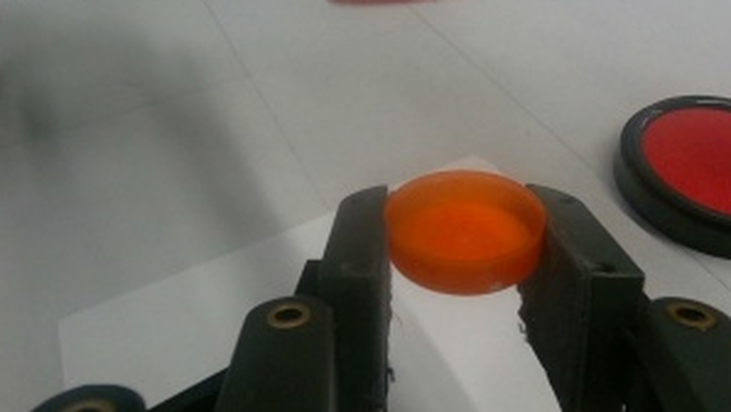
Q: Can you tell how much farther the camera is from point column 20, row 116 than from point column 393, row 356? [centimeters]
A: From the viewpoint, point column 20, row 116 is farther than point column 393, row 356 by approximately 8.6 centimeters.
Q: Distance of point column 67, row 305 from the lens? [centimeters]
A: The scene depth at point column 67, row 305 is 16.6 centimeters.
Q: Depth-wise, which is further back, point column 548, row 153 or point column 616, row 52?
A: Of point column 548, row 153 and point column 616, row 52, the one with the larger depth is point column 616, row 52.
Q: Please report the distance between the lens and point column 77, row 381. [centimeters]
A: The camera's distance to point column 77, row 381 comes out to 14.9 centimeters.
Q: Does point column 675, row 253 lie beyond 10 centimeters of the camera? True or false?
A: true
